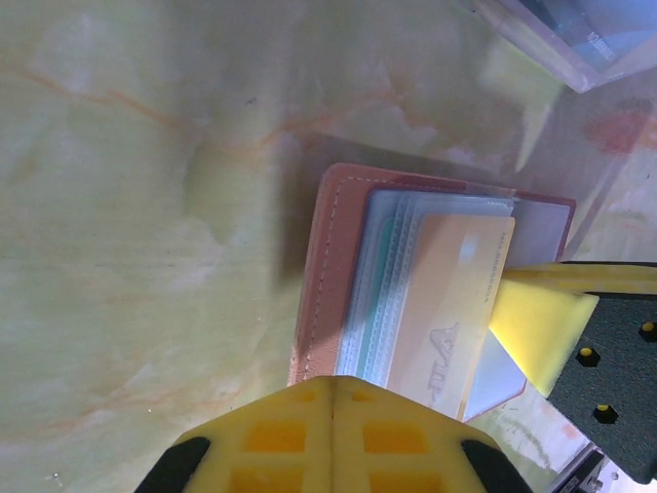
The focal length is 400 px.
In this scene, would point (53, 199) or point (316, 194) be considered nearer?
point (53, 199)

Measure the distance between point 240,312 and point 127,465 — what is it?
0.129 feet

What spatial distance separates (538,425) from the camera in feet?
0.92

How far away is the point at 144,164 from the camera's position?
7.1 centimetres

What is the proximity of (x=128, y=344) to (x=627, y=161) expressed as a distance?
28.3 cm

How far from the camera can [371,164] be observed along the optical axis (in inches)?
4.16

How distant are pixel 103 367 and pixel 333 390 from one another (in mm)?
44

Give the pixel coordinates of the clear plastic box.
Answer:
(575,42)

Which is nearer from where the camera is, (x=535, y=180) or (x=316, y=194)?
(x=316, y=194)

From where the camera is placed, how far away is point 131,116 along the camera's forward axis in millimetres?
67

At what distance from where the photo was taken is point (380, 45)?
0.10 metres

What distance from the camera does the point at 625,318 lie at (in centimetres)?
11.2

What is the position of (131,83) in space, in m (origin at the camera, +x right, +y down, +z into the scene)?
(-0.032, -0.027, 0.066)

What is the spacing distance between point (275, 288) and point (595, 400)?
0.10m

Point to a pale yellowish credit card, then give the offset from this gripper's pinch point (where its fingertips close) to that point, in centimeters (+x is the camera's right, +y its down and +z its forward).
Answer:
(452, 298), offset (3.7, -1.4, 2.8)

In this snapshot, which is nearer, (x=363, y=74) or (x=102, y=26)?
(x=102, y=26)

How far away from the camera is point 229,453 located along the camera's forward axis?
0.200 ft

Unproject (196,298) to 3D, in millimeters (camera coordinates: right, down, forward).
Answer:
(-28, 11, 84)

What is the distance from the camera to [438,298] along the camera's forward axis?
11.9cm
